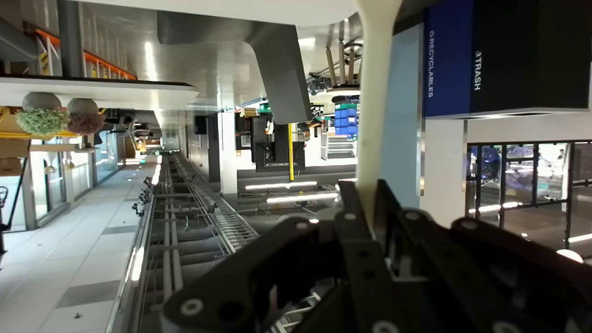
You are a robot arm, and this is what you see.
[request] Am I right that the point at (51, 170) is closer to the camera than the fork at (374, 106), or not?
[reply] No
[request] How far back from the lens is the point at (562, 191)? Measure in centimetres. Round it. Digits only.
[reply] 416
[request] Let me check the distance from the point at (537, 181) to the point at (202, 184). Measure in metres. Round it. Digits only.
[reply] 6.21
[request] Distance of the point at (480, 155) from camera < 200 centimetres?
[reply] No
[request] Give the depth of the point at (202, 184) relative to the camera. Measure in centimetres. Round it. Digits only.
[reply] 769
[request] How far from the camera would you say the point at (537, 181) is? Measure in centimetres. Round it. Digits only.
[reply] 411
